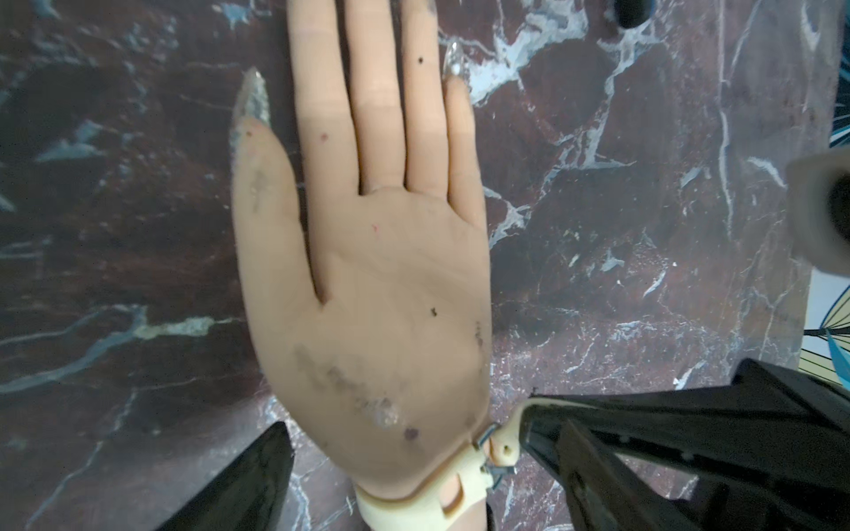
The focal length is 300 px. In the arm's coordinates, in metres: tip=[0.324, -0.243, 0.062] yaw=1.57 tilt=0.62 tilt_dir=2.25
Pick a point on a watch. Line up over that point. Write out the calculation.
Watch: at (414, 501)
Going straight down, the gripper lands at: (423, 432)
Offset right in the image ≈ -0.005 m
Offset up in the image ≈ -0.018 m
Image right, in the arm's axes = (cos(yaw), sin(yaw)) = (cos(1.57), sin(1.57)) = (0.001, 1.000)
Image up, in the arm's axes = (-sin(yaw), cos(yaw)) = (-1.000, 0.001)
Move = offset right × image right + offset up × image up = -0.005 × (0.001, 1.000) + (-0.018) × (-1.000, 0.001) = (0.018, -0.005) m
Goal = tip + move = (0.324, -0.243) + (0.018, -0.005) = (0.342, -0.248) m
Length of the move = √(0.018² + (-0.005)²) = 0.019 m
Lined up before the move (within 0.02 m)? 0.019 < 0.02, so yes
